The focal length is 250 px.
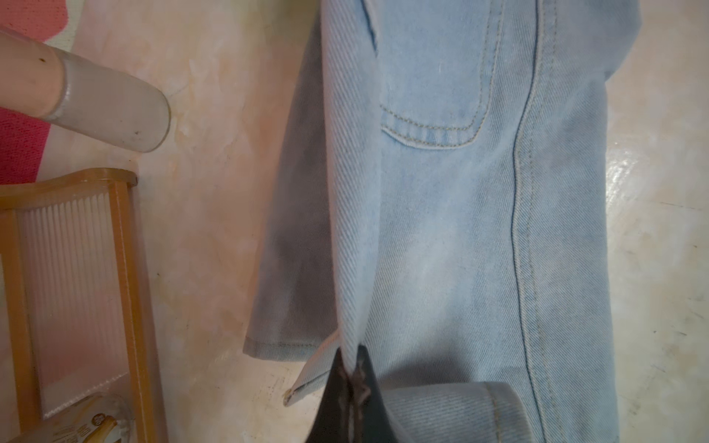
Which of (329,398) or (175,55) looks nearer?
(329,398)

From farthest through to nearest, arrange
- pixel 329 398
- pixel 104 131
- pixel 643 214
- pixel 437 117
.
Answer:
pixel 104 131 > pixel 643 214 > pixel 437 117 > pixel 329 398

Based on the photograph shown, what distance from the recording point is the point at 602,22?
0.16 m

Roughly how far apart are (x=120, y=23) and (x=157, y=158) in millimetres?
152

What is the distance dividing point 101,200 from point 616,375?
1.565 ft

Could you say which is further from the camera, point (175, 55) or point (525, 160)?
point (175, 55)

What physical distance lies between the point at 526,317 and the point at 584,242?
2.38 inches

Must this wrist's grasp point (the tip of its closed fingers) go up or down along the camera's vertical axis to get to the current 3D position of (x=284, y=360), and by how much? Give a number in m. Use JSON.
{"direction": "down", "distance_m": 0.068}

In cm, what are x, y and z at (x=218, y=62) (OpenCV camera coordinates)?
(-13.0, -14.2, 24.2)

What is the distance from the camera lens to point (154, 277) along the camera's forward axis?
26.3cm

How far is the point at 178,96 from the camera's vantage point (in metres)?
0.25

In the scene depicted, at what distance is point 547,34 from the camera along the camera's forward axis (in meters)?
0.16

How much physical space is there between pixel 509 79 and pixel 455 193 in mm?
76

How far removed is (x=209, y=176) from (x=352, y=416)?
0.24m

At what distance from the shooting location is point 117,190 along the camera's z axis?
240mm

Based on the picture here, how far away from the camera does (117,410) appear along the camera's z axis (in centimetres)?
23.7

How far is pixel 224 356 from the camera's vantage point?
0.24 metres

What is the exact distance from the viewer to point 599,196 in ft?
0.54

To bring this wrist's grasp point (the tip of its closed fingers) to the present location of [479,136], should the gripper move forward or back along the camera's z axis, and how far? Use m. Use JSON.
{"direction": "forward", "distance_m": 0.057}

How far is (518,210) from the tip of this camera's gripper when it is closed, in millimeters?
139

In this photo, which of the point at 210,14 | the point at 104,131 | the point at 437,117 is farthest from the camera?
the point at 210,14

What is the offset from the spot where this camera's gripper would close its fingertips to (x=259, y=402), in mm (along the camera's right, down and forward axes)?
(-86, 113, 138)

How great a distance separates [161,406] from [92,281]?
6.01 inches

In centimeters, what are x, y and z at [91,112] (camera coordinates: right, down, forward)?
(-20.7, -7.9, 19.8)

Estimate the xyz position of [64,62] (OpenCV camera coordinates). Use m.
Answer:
(-0.214, -0.108, 0.184)

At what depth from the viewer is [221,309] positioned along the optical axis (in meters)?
0.24

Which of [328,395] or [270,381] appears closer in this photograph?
[328,395]
